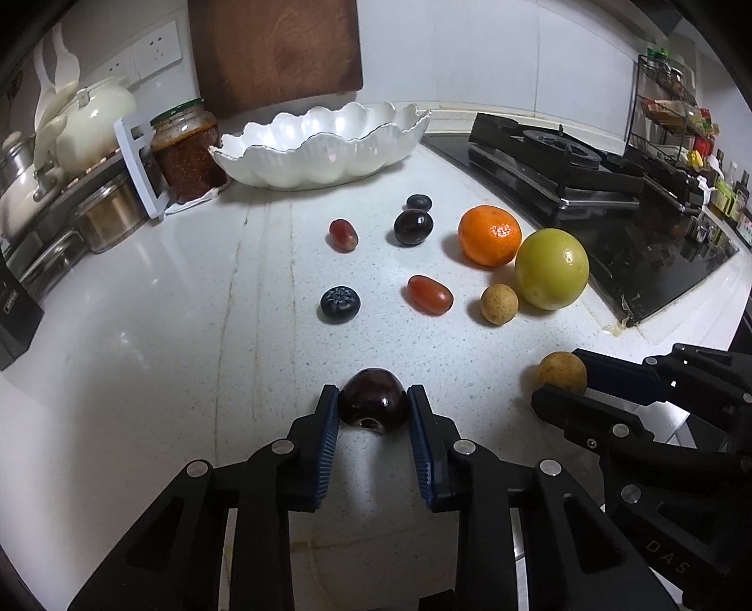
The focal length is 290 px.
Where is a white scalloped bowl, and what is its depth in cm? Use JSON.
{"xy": [324, 145], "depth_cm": 21.8}
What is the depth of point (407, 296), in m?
0.17
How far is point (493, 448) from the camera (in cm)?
11.0
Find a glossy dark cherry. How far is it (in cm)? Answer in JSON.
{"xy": [374, 407], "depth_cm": 10.7}
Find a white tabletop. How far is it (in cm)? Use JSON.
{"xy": [141, 357], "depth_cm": 15.6}
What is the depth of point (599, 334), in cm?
14.2
